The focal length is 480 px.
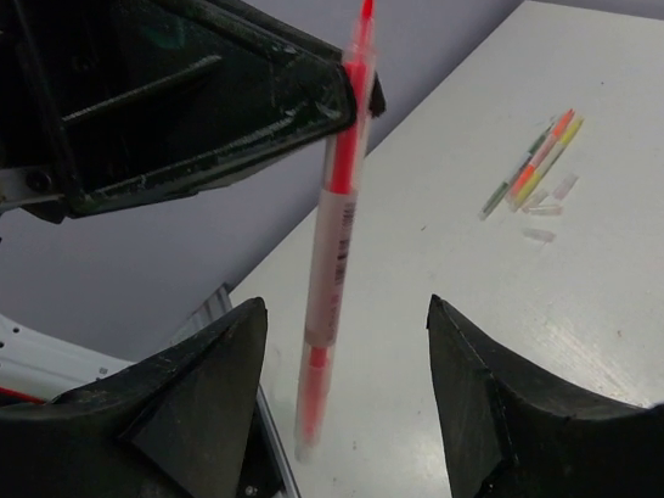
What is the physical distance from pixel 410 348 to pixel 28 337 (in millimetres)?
386

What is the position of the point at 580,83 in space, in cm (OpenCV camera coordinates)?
(31.9, -21.2, 59.0)

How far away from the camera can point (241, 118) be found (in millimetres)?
121

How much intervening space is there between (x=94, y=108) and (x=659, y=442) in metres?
0.143

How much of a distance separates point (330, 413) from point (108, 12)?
0.509m

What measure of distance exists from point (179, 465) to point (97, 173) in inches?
3.64

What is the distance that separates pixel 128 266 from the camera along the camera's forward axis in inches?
30.56

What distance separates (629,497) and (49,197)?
0.502 ft

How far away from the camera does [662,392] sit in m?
0.365

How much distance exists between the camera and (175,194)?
14.1 centimetres

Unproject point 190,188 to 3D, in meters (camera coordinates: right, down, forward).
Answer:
(-0.040, -0.017, 0.138)

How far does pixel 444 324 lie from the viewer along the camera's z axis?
0.115 metres

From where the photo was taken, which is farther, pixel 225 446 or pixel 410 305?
pixel 410 305

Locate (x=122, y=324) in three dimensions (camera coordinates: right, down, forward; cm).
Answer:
(-35.4, 12.8, 82.7)

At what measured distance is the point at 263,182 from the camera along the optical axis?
2.587 feet

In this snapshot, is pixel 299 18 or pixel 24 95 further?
pixel 299 18

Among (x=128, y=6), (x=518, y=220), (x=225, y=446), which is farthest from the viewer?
(x=518, y=220)

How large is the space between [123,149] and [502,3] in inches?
32.36

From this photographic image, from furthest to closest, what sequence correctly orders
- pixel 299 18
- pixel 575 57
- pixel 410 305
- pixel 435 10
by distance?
pixel 435 10
pixel 299 18
pixel 575 57
pixel 410 305

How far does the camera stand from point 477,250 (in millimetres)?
557

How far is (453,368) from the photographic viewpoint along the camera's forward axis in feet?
0.330

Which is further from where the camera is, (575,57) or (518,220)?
(575,57)

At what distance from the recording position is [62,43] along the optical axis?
0.136m
